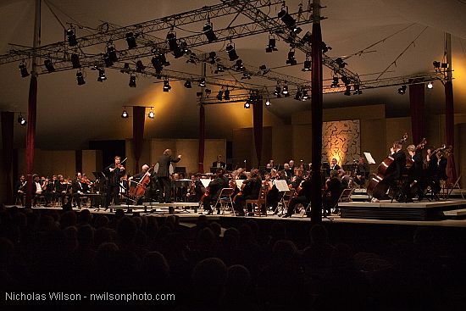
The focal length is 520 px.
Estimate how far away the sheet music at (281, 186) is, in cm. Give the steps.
Endpoints: (274, 180), (289, 190)
Real size ≈ 40.9 cm
Size in the image = √((289 − 274)² + (190 − 180)²) = 18 px
Depth = focal length × real size / size in the image = 520 × 40.9 / 18 = 1181.6 cm
